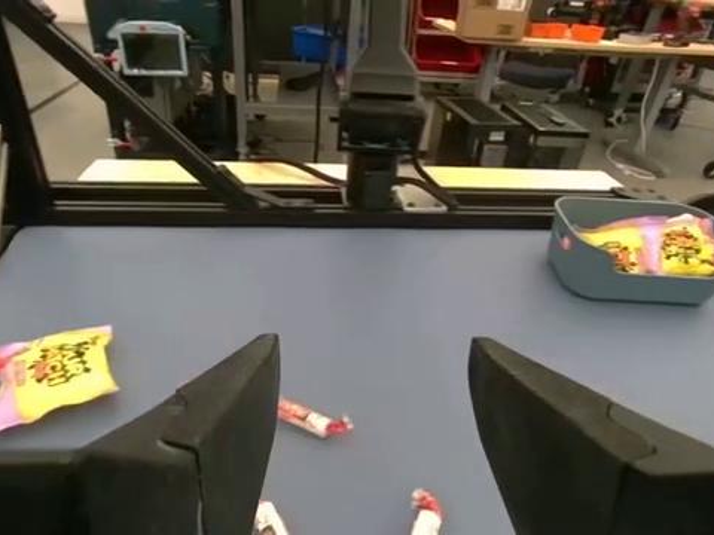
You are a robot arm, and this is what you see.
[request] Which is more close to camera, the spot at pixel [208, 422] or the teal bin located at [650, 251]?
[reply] The spot at pixel [208, 422]
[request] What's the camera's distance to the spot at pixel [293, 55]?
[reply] About 326.7 centimeters
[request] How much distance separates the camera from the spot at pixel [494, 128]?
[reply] About 209.3 centimeters
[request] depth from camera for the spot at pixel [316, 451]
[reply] About 29.0 centimeters
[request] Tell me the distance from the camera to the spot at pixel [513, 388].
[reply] About 8.6 centimeters
